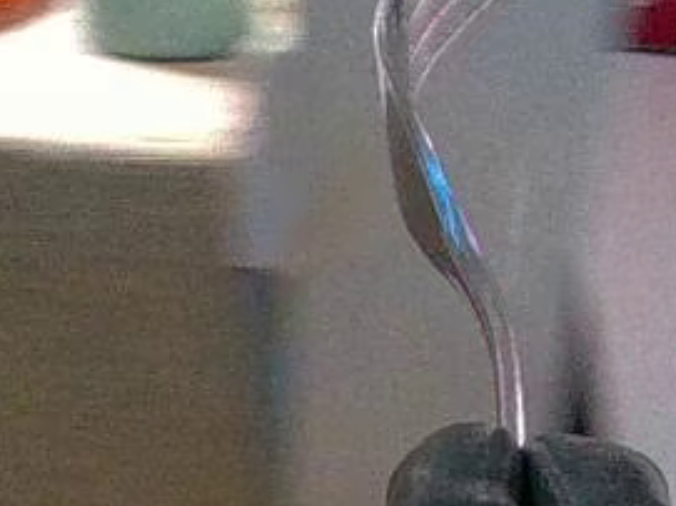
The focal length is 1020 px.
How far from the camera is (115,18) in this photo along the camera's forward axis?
0.401 metres

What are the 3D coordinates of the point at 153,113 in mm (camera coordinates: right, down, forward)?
(-58, -44, 337)

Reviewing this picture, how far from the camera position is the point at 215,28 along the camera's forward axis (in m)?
0.398

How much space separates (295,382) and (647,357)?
134 millimetres

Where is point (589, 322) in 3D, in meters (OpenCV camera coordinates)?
(0.098, 0.027, 0.385)

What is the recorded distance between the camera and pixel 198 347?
0.323 metres

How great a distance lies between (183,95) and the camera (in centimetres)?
35.7

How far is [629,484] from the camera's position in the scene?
0.254 ft

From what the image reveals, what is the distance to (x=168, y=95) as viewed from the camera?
356 millimetres

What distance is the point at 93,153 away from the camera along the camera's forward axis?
30.5 centimetres

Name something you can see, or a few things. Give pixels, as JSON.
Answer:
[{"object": "thin silver metal fork", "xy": [425, 195]}]

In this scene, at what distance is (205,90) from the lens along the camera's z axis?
0.364 m
